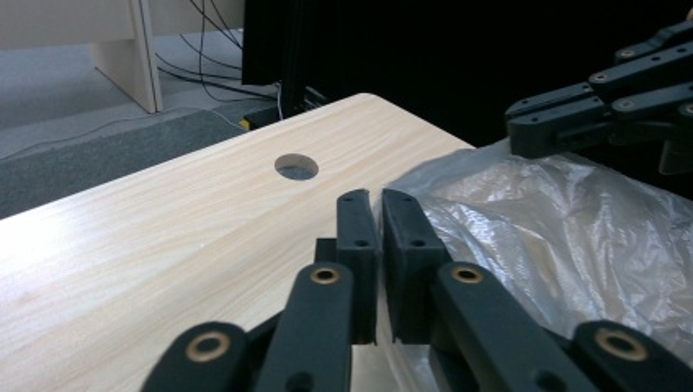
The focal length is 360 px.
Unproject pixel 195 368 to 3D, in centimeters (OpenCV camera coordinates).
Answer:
(-2.2, 2.5, 5.1)

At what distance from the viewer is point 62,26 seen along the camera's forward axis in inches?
46.01

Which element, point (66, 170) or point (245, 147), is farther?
point (66, 170)

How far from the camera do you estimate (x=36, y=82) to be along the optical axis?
154.7cm

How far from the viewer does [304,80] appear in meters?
1.522

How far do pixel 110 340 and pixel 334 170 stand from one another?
26.4 cm

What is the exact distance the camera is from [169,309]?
0.821 ft

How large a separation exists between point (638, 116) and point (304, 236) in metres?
0.252

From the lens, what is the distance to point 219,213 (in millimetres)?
329

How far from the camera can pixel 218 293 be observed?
10.52 inches

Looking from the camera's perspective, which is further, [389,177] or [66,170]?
[66,170]

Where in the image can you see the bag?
[541,206]

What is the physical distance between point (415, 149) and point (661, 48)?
32.2cm

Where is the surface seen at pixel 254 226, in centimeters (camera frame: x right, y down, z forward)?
(-8.5, 2.7, 32.6)

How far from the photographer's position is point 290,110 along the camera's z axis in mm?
1599

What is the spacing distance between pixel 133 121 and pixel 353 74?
0.939m

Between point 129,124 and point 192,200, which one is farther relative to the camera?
point 129,124

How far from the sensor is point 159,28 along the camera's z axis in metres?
1.369
